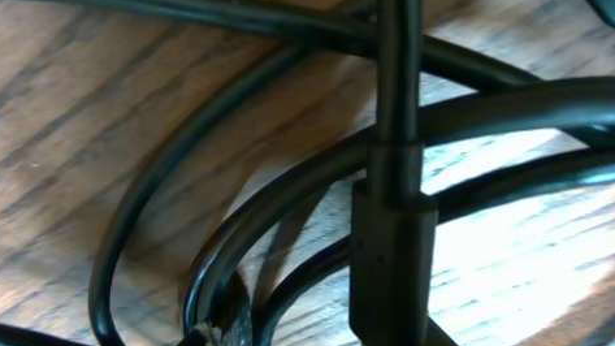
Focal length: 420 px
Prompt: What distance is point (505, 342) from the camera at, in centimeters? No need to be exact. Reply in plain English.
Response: The estimated depth of point (505, 342) from the camera is 11 centimeters.

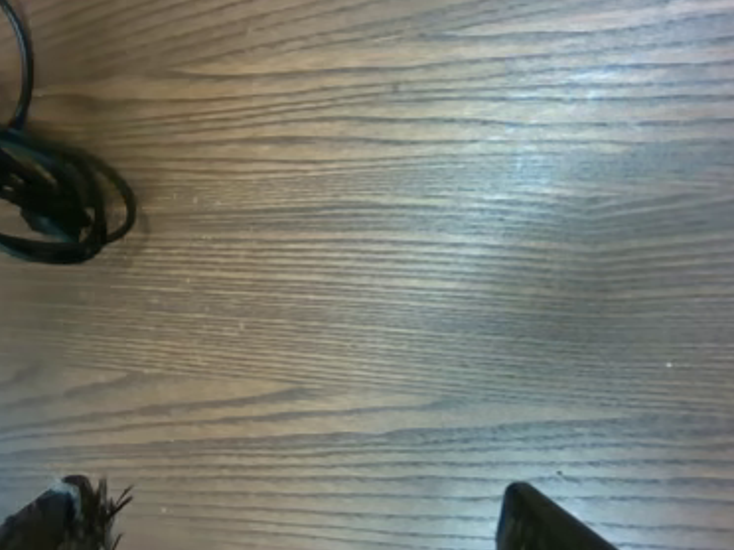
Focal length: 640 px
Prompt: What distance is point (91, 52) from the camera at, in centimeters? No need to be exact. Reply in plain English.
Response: The estimated depth of point (91, 52) from the camera is 33 centimeters.

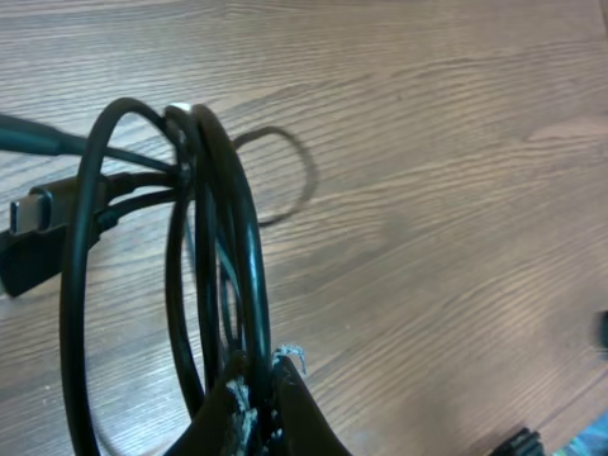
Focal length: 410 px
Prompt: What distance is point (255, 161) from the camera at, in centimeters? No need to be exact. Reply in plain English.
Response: The estimated depth of point (255, 161) from the camera is 41 centimeters.

